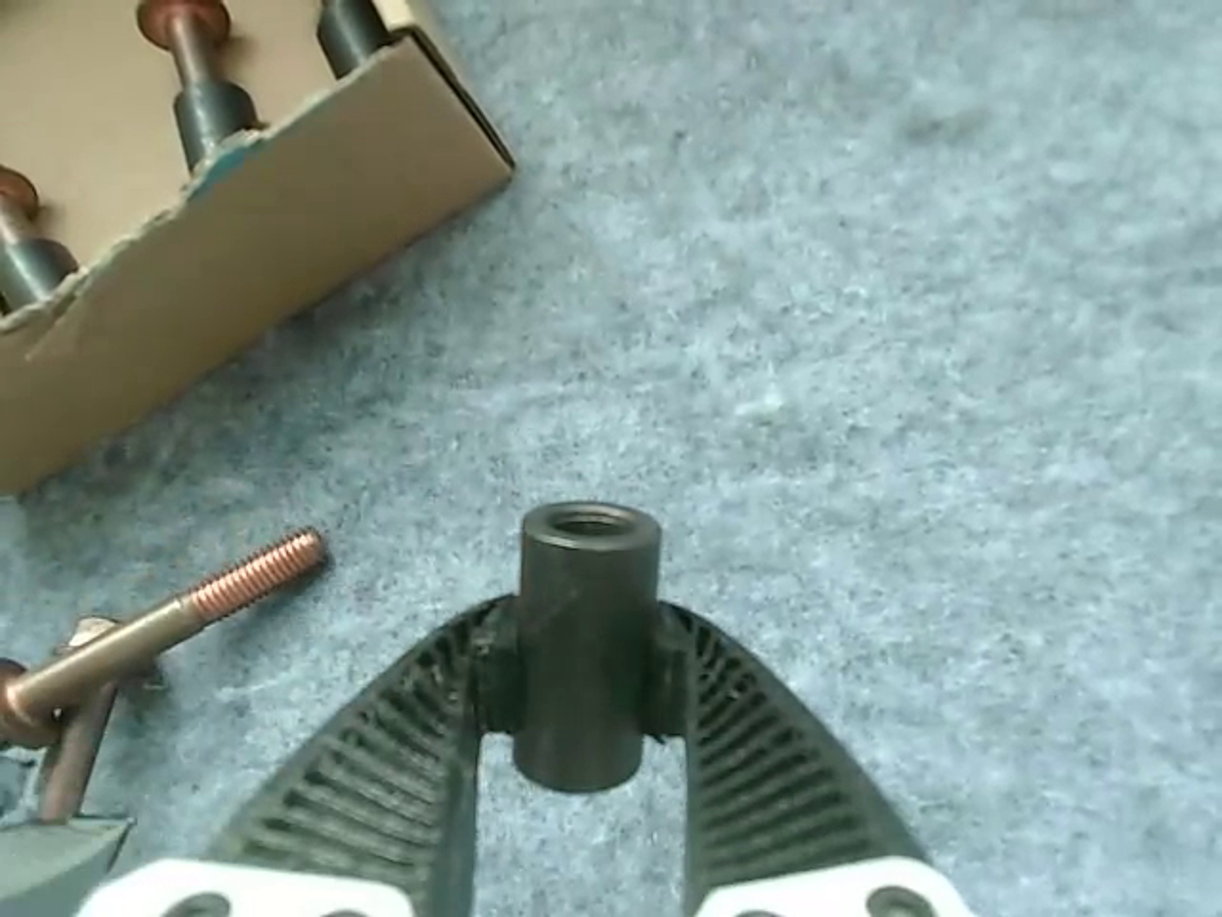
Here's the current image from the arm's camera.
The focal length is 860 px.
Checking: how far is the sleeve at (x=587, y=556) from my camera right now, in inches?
Approximately 4.2 in.

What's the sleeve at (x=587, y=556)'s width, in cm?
Approximately 1.8 cm.

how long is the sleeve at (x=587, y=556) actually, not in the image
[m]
Approximately 0.039 m.

